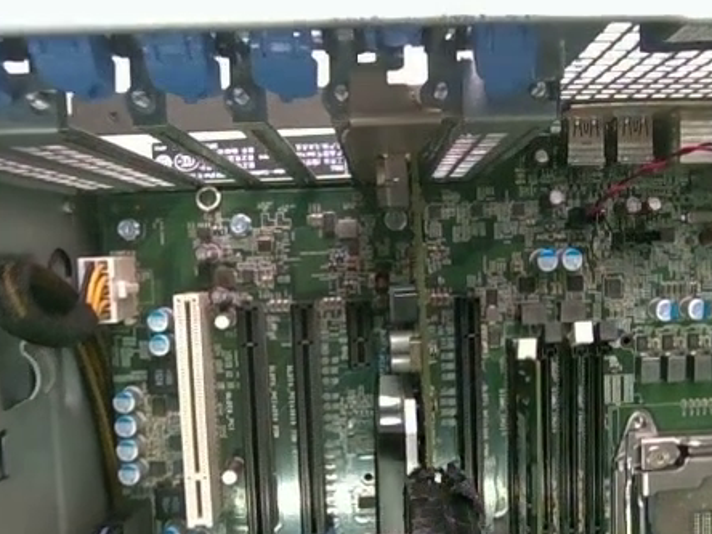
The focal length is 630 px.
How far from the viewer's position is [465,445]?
0.779 ft

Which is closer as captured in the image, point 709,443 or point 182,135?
point 182,135

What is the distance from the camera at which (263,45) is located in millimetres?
119

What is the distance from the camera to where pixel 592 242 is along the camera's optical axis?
0.236m

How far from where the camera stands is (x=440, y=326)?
238mm

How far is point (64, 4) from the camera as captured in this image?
9.2cm

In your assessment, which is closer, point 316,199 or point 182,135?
point 182,135

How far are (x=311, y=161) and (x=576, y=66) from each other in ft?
0.272

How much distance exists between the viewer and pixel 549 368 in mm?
234

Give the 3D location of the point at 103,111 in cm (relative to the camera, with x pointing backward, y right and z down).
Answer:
(-14.0, -5.3, -3.3)

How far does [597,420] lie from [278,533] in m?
0.132

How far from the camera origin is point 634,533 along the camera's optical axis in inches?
9.23

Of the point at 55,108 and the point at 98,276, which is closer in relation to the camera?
the point at 55,108

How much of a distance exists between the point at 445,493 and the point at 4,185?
0.157 meters

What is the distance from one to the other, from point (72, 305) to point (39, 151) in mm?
66

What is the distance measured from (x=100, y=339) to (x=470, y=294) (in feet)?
0.450

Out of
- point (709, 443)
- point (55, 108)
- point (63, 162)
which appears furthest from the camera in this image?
point (709, 443)

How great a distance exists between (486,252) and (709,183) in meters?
0.090

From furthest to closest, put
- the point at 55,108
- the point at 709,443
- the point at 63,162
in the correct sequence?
the point at 709,443 → the point at 63,162 → the point at 55,108

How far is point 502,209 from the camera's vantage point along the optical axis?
238mm

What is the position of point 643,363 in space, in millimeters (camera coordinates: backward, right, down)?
(-233, 111, 37)

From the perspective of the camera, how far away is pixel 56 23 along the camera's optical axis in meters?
0.093

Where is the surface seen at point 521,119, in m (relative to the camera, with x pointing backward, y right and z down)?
(-0.132, 0.035, -0.031)
